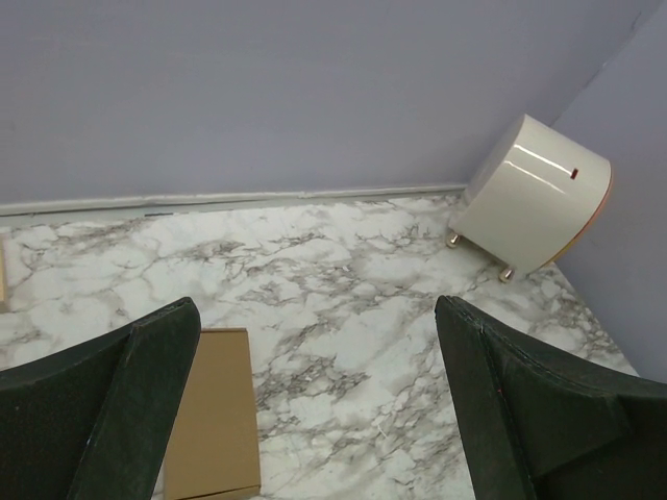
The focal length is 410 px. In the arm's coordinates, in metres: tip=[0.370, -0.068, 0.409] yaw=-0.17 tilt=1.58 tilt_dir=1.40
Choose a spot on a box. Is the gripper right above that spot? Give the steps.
Box: at (212, 458)
Spot straight below the gripper: (215, 489)
Gap right in the image ≈ -0.008 m
Gap up in the image ≈ 0.027 m
Image right, in the arm's axes = (cos(yaw), sin(yaw)) = (cos(-0.17), sin(-0.17)) = (0.986, -0.169)
Image up, in the arm's axes = (-sin(yaw), cos(yaw)) = (0.169, 0.986)
Move = gap right × image right + gap up × image up = -0.008 × (0.986, -0.169) + 0.027 × (0.169, 0.986) = (-0.003, 0.028) m
New position = tip + move = (0.370, -0.068) + (-0.003, 0.028) = (0.367, -0.040) m
Distance to move = √((-0.003)² + 0.028²) = 0.028 m
Lined up (within 0.02 m)? 0.028 ≥ 0.02, so no
